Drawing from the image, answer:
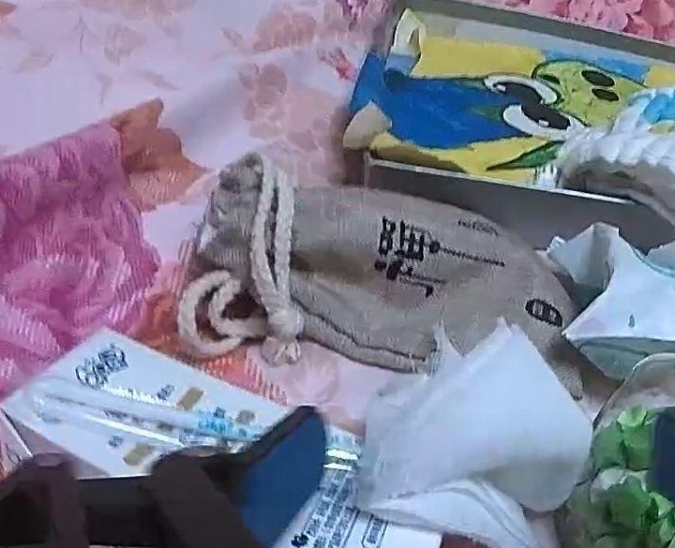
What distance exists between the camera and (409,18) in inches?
18.83

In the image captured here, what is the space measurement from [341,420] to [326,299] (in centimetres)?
4.1

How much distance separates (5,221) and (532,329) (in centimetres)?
17.6

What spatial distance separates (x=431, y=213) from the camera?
253 millimetres

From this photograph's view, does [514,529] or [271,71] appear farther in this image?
[271,71]

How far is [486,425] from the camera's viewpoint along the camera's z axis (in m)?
0.15

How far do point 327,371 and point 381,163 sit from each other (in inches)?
4.20

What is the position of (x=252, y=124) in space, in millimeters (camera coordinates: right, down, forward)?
(-42, -70, 327)

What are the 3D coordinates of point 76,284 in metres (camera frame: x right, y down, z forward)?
(-0.090, 0.004, 0.229)

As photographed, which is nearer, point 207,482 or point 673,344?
point 207,482

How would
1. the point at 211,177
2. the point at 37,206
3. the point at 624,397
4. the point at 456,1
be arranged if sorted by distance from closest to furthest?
the point at 624,397, the point at 37,206, the point at 211,177, the point at 456,1

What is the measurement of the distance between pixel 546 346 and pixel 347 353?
0.217ft

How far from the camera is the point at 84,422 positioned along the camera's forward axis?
159mm

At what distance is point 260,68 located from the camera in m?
0.34

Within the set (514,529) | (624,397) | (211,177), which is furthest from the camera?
(211,177)

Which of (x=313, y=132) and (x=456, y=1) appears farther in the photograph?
(x=456, y=1)

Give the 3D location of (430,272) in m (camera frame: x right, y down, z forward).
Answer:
(0.031, -0.001, 0.236)

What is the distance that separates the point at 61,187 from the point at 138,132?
46 mm

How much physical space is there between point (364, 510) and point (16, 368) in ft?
0.37

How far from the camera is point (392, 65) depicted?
394 mm

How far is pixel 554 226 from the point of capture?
0.30 m

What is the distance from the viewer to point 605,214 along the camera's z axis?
29.3 centimetres

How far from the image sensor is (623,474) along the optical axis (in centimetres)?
17.5
